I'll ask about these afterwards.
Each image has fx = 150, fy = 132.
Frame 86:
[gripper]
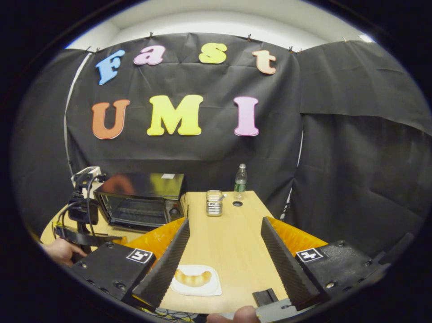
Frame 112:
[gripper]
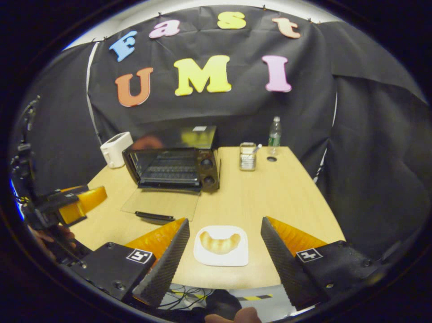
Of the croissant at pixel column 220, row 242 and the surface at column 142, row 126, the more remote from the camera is the surface at column 142, row 126.
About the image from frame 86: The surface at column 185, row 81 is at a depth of 79.0 centimetres.
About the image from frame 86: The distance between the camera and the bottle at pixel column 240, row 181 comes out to 75.2 centimetres.
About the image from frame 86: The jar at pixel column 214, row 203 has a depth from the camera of 62.8 centimetres.
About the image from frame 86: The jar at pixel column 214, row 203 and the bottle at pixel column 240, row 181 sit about 20.7 centimetres from each other.
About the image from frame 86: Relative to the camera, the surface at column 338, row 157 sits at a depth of 62.1 centimetres.
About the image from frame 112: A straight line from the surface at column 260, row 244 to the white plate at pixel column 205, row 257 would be 14.5 centimetres long.
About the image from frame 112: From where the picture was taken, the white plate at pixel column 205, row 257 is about 27.0 centimetres away.
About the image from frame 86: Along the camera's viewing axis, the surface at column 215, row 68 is 79.4 centimetres out.
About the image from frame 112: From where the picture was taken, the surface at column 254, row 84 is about 73.1 centimetres away.
